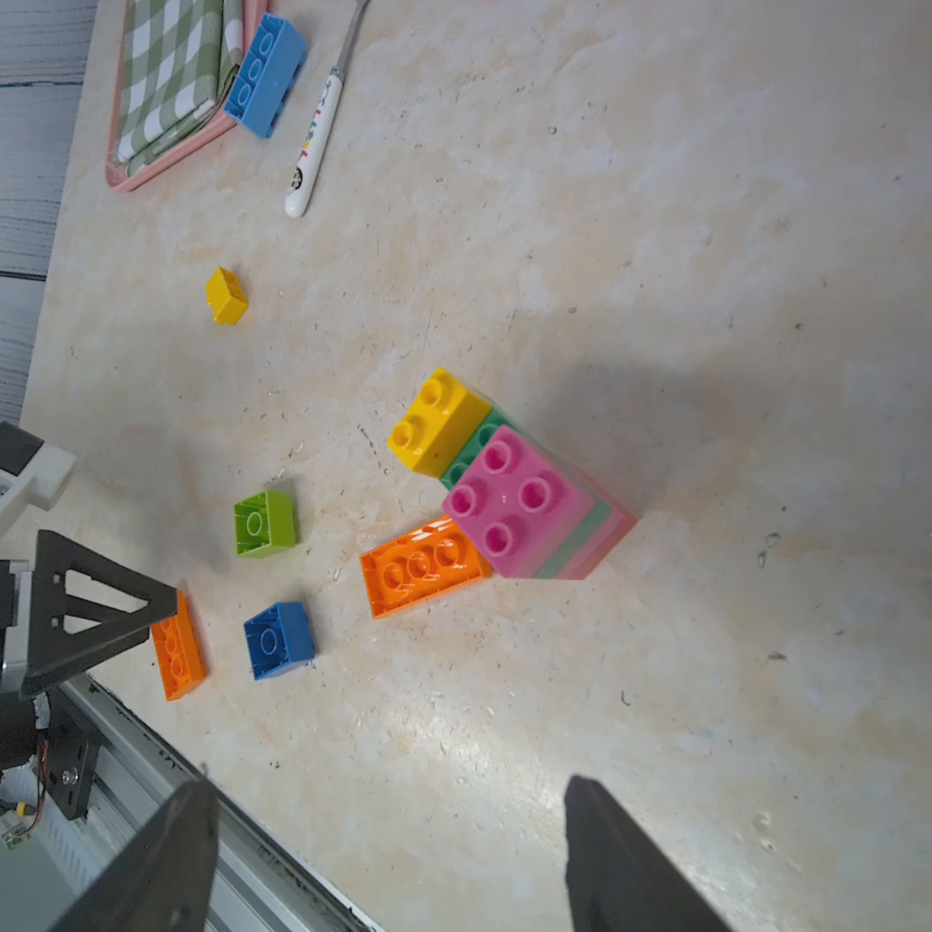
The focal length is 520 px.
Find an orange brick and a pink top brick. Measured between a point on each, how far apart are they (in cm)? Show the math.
Orange brick: at (430, 561), depth: about 24.2 cm
Pink top brick: at (519, 506), depth: about 15.2 cm
Offset across the image: about 3.2 cm
Depth offset = 24.2 - 15.2 = 9.0 cm
Total distance = sqrt(offset across the image^2 + depth offset^2) = sqrt(3.2^2 + 9.0^2) = 9.6 cm
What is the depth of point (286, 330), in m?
0.339
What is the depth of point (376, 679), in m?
0.267
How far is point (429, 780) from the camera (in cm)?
24.2
